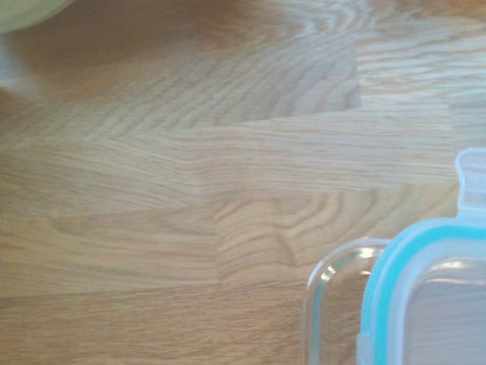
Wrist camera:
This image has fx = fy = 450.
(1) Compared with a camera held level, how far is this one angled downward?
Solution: 78°
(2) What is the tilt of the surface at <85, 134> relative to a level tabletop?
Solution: 0°
